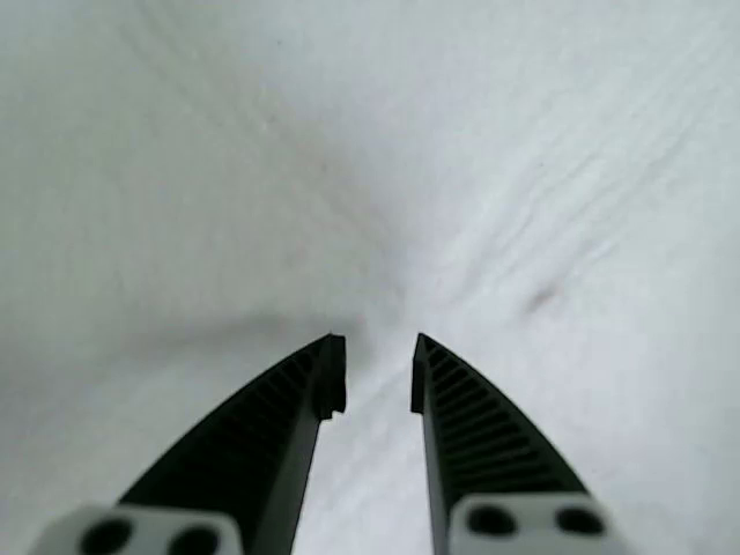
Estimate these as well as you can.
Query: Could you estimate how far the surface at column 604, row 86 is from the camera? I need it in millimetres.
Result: Around 145 mm
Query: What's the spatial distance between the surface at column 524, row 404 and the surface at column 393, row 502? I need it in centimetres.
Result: Around 4.3 cm
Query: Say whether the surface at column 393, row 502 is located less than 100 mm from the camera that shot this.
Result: Nope
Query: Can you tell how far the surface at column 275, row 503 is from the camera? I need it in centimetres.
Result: Around 8.5 cm
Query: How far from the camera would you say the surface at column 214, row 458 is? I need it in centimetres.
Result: Around 9.0 cm
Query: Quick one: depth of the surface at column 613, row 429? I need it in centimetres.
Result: Around 14.4 cm
